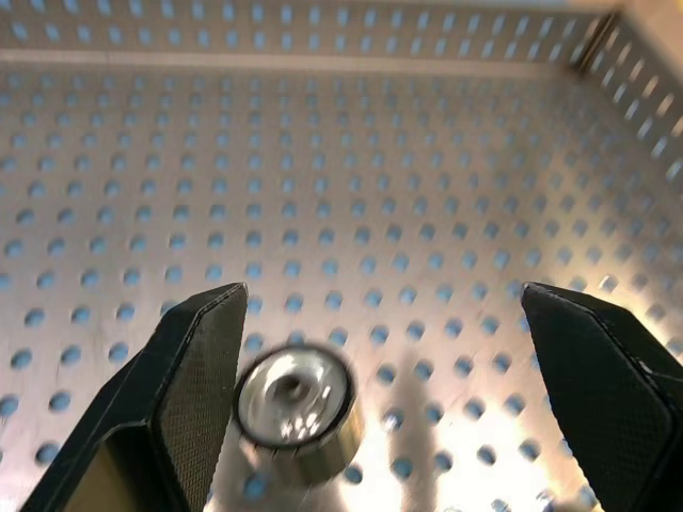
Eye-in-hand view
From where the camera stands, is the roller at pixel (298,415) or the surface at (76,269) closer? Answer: the roller at pixel (298,415)
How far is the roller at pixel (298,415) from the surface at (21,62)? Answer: 233 mm
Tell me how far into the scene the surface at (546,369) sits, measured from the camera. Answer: 84 mm
